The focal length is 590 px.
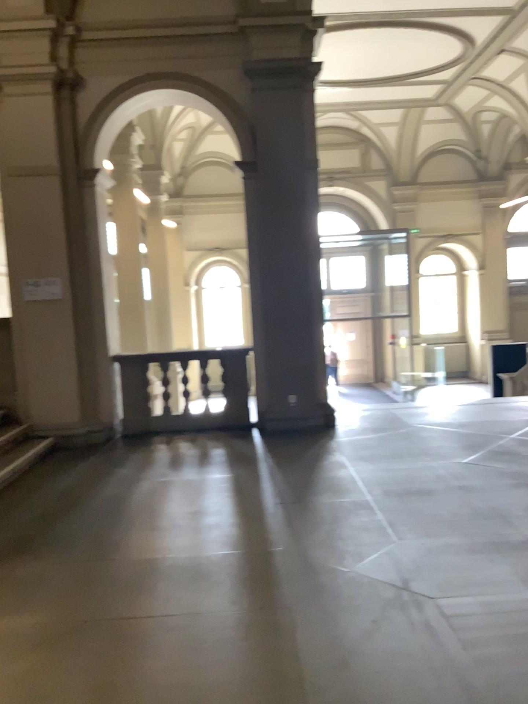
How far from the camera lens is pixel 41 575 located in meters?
3.49

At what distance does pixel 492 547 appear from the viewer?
11.6 ft

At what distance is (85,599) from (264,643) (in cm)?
107

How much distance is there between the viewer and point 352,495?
15.0ft

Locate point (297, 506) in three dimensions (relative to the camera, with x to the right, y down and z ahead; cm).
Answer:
(26, 121, 441)

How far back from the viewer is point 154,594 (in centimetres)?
319

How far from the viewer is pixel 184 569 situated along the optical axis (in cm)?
347

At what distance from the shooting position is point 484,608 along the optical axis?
2881 millimetres

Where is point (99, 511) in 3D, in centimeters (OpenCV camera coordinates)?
(-125, 127, 450)

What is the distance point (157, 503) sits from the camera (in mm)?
4633

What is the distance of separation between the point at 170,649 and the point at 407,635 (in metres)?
1.08

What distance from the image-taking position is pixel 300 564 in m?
3.46

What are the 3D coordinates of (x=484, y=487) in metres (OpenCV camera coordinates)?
(1.70, 1.10, 4.54)

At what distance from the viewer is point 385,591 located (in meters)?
3.08
